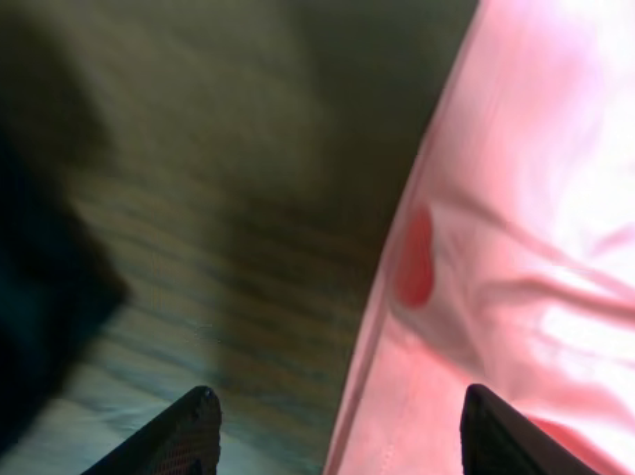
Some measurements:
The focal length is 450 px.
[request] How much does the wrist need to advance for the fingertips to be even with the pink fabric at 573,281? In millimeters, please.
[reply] ~79 millimeters
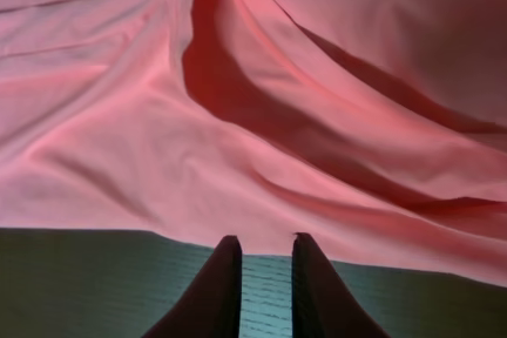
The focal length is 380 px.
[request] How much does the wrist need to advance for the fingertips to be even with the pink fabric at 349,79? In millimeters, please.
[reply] ~128 millimeters
